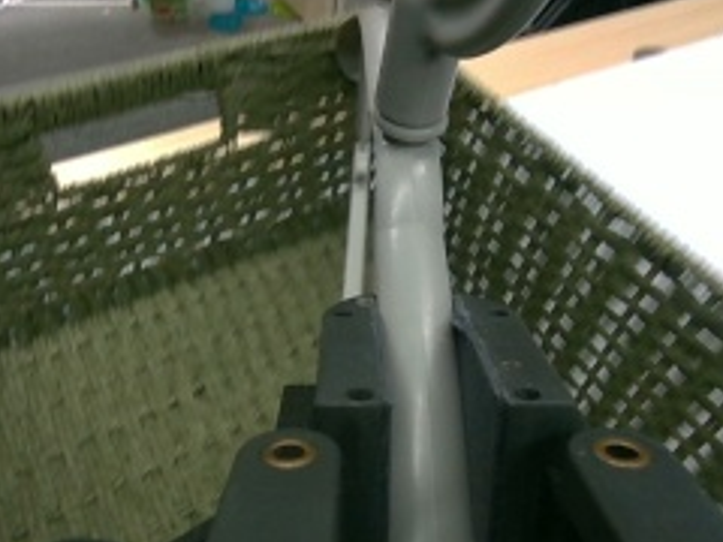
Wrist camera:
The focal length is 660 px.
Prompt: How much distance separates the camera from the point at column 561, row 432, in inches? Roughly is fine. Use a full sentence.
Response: The point at column 561, row 432 sits 3 inches from the camera.

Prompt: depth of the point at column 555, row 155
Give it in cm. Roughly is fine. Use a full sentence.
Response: The camera sees the point at column 555, row 155 at a depth of 25 centimetres.

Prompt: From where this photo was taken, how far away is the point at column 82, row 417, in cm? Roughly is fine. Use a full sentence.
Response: The distance between the lens and the point at column 82, row 417 is 29 centimetres.

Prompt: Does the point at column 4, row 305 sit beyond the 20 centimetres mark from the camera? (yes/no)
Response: Yes.

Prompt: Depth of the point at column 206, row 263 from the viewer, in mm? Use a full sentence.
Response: In this image, the depth of the point at column 206, row 263 is roughly 354 millimetres.

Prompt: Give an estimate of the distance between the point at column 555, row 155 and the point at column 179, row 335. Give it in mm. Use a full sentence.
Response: The direct distance between the point at column 555, row 155 and the point at column 179, row 335 works out to 194 millimetres.

